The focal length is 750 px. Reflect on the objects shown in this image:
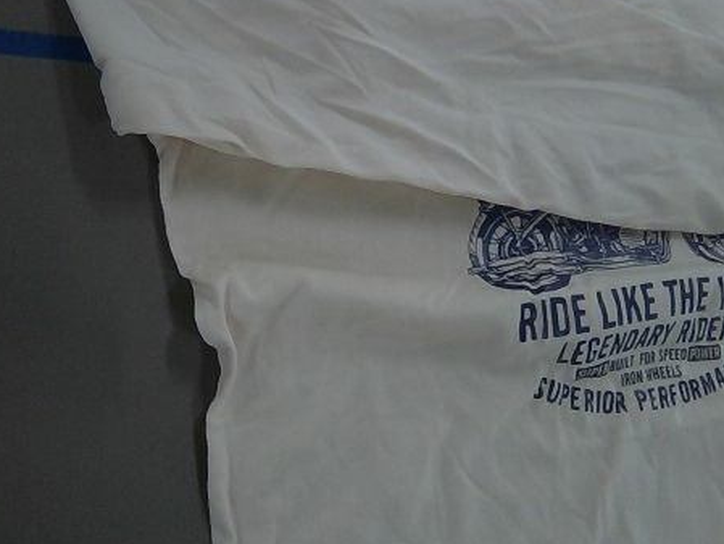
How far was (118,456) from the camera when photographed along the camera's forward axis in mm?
268

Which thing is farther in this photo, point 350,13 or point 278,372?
point 350,13

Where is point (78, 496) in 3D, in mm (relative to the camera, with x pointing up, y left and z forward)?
(-78, 99, 262)

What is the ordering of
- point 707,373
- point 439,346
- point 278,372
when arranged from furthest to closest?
point 707,373, point 439,346, point 278,372

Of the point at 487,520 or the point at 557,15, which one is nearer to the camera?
the point at 487,520

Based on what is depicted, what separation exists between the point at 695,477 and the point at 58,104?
323mm

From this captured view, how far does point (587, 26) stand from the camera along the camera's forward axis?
370 millimetres

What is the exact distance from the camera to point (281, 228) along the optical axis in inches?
11.82

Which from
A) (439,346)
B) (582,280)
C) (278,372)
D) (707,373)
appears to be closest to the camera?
(278,372)

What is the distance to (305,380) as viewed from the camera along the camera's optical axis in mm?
294

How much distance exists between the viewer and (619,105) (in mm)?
372

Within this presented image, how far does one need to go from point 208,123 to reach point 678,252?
0.238 meters

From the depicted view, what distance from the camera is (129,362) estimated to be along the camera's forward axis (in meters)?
0.274

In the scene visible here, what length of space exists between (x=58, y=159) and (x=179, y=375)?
0.093 m

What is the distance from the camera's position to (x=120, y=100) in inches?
10.70

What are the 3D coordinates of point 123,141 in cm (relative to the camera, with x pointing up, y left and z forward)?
(5.1, 9.2, 28.7)

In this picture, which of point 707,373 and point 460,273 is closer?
point 460,273

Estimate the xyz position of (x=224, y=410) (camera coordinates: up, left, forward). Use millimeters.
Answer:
(-52, 51, 281)

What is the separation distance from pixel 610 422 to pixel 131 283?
21.8cm

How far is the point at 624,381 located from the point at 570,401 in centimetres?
3.2

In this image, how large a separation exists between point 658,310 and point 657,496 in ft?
0.276

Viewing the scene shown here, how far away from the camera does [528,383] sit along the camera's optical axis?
0.330 m

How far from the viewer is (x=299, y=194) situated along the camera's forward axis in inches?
12.02
